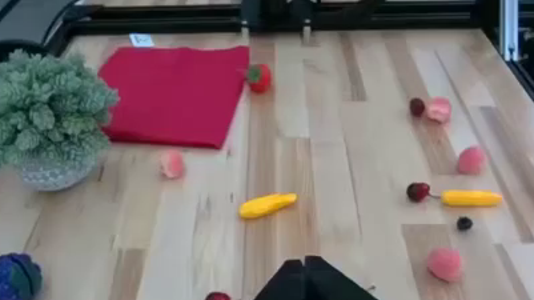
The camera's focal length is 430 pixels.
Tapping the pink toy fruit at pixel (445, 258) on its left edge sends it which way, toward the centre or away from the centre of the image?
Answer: away from the centre
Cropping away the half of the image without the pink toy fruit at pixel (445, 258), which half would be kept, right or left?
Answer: right
